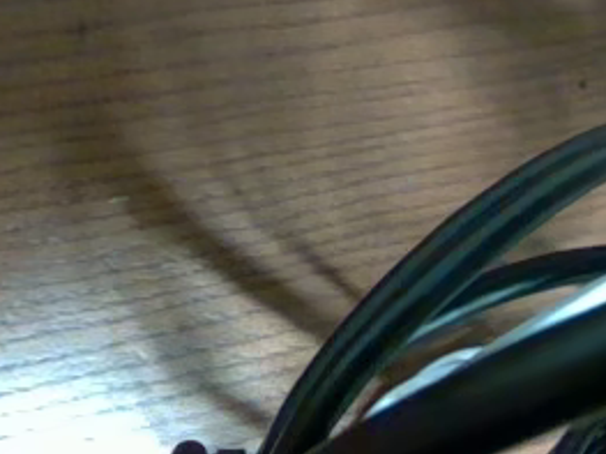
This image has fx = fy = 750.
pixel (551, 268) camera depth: 16 cm
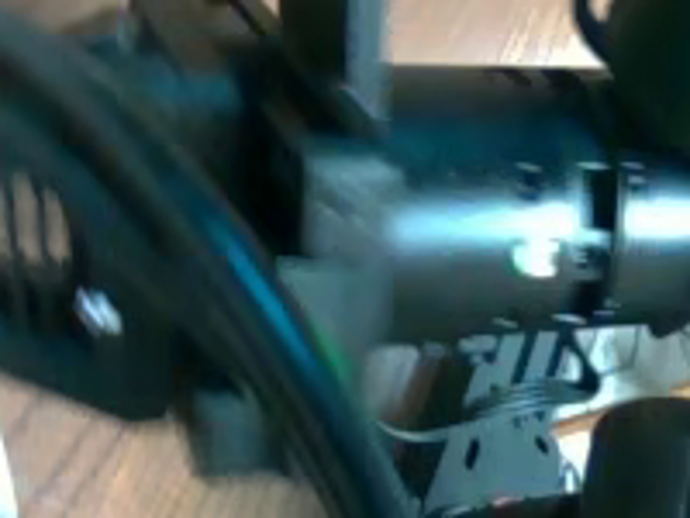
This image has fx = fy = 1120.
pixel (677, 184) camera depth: 21 cm
